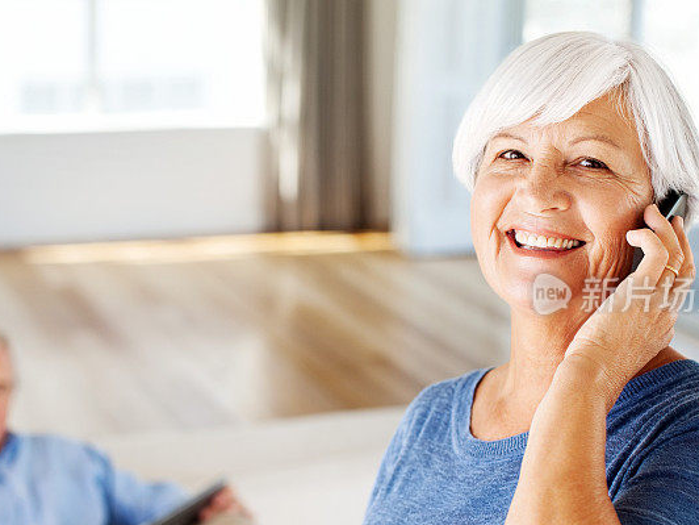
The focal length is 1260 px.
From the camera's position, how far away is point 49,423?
4.32 meters

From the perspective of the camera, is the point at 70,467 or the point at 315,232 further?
the point at 315,232

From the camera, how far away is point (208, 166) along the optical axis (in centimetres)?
722

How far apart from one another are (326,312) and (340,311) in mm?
69

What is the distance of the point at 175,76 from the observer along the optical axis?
7232 mm

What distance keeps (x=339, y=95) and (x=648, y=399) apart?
20.9 ft

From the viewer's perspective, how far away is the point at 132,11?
7.06 m

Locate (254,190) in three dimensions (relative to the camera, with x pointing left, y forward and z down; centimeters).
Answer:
(56, 734, -42)

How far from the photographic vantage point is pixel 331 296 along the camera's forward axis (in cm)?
604

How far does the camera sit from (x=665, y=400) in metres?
0.96

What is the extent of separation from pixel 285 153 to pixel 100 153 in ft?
3.46

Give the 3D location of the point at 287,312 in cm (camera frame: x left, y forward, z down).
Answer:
(29, 577, 23)

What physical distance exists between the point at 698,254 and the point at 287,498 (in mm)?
3314

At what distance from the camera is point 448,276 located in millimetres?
6440

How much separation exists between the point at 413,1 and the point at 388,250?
1.35 m

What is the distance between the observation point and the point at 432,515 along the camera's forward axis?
1.11 meters

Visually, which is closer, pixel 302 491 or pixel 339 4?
pixel 302 491

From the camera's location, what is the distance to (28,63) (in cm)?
692

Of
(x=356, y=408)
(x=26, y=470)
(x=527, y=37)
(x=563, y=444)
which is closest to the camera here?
(x=563, y=444)

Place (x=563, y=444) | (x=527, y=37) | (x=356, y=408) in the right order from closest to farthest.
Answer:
(x=563, y=444)
(x=356, y=408)
(x=527, y=37)

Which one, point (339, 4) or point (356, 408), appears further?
point (339, 4)

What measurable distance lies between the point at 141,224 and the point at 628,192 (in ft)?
20.8

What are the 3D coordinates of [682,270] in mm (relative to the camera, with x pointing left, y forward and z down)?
(-240, 920, 6)
